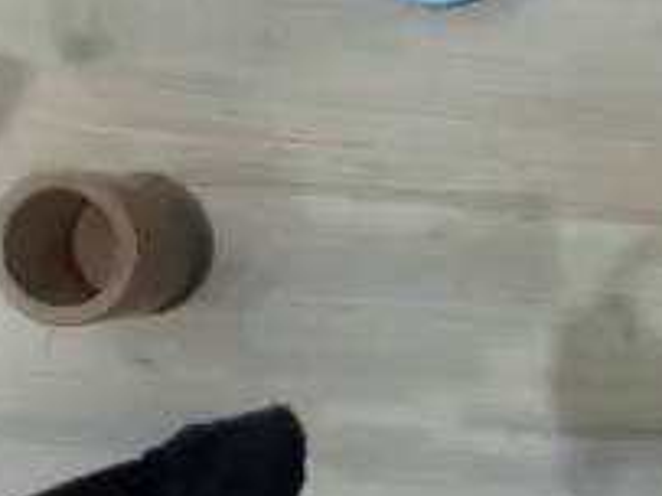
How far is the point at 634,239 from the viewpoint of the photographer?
1.537 ft

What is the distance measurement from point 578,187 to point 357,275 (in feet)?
0.321

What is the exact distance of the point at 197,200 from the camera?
1.687 feet

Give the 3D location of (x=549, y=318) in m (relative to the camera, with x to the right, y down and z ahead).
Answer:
(0.088, 0.028, 0.478)

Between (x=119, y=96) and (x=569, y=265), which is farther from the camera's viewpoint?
(x=119, y=96)

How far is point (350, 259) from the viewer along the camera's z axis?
49.9cm

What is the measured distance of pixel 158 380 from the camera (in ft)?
1.707

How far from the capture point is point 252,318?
0.510 metres

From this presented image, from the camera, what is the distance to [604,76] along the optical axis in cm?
47.1

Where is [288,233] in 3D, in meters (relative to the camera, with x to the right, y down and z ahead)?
(-0.016, -0.006, 0.505)

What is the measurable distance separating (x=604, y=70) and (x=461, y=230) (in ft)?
0.282

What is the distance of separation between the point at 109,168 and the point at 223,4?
82 mm

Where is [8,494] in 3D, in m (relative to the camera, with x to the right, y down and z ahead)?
(-0.135, 0.106, 0.539)

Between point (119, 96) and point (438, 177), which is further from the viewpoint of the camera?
point (119, 96)

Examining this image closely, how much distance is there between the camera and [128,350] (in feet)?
1.717

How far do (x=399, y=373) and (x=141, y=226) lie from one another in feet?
0.380

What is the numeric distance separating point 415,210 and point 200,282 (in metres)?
0.095

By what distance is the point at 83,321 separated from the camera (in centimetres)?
46.7

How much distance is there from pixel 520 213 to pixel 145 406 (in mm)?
178

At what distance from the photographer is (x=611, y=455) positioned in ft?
1.547
